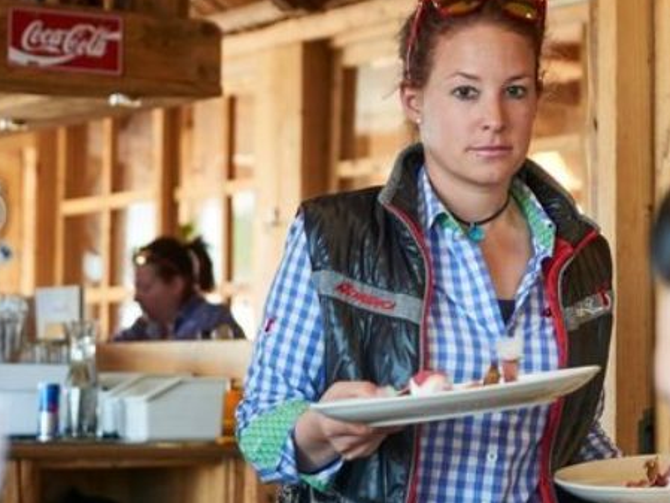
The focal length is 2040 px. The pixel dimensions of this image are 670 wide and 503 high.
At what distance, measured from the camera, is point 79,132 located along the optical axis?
13.4 m

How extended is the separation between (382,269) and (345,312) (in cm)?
7

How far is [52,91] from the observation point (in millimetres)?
8243

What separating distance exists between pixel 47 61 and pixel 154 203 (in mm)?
4272

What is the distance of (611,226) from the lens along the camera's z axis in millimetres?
3775

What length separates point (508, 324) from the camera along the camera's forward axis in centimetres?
271

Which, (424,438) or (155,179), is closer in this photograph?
(424,438)

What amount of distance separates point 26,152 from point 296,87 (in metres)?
3.65

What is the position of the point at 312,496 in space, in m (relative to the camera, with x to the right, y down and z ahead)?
(-0.03, 0.32, 2.67)

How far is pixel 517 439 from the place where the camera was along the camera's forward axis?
2.64 meters

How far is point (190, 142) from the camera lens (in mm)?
12079

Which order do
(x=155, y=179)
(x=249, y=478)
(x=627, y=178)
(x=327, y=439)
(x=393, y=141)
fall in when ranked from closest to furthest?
(x=327, y=439) < (x=627, y=178) < (x=249, y=478) < (x=393, y=141) < (x=155, y=179)

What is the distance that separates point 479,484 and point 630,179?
1300 mm

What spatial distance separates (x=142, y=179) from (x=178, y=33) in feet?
14.0

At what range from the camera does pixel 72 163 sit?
43.9ft

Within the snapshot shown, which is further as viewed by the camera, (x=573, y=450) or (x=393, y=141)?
(x=393, y=141)

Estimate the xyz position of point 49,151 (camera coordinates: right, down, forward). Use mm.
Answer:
(-1857, -652, 13604)

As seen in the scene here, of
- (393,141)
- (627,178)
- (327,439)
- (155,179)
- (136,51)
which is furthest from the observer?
(155,179)

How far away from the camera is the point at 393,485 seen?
259cm

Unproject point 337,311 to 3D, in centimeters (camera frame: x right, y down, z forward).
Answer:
(0, 8, 264)

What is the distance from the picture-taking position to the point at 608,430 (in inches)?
146

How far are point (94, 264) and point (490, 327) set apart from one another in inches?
416
